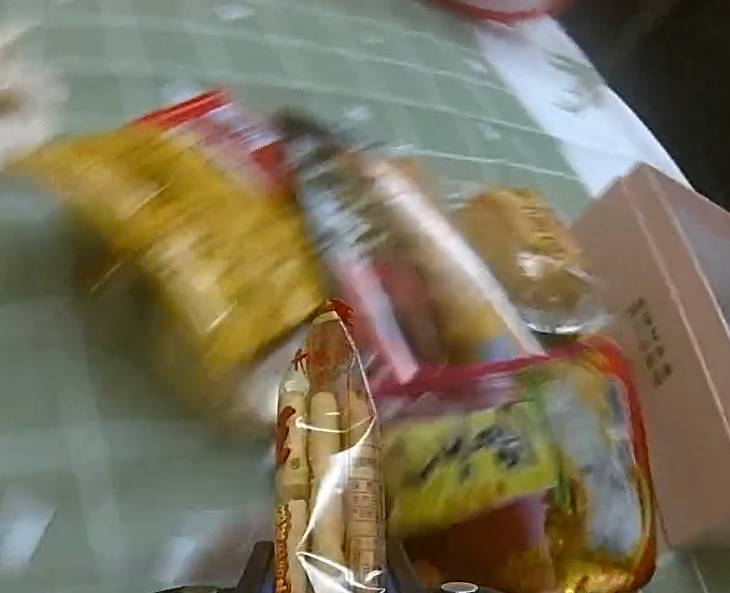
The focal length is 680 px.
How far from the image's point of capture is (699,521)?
0.265m

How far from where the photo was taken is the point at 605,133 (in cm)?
54.6

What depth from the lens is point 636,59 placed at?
7.548 feet

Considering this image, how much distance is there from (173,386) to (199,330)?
3.9cm

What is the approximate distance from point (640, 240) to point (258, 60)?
229mm

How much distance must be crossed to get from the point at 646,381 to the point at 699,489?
6.4cm

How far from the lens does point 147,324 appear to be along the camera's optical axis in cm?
21.8

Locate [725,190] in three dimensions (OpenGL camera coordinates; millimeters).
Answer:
(1198, 390, -2021)

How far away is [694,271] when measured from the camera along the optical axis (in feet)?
1.008

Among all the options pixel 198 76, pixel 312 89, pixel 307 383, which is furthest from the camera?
pixel 312 89

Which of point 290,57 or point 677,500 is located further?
point 290,57

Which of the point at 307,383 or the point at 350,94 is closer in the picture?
the point at 307,383

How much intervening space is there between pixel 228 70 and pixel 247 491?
23.3cm

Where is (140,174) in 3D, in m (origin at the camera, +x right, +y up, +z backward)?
(-0.068, 0.039, -0.199)

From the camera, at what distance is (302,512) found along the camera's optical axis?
12.4 centimetres

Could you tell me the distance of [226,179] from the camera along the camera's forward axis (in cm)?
22.2

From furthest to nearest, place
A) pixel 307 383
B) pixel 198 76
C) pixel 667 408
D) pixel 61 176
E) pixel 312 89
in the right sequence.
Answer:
1. pixel 312 89
2. pixel 198 76
3. pixel 667 408
4. pixel 61 176
5. pixel 307 383

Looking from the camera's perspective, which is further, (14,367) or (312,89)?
(312,89)

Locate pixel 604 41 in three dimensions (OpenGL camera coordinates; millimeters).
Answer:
(888, 970, -2287)

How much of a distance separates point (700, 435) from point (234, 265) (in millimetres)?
218

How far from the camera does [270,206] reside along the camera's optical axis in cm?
23.1

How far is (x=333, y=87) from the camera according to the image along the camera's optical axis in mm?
378

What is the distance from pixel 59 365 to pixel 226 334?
59 millimetres
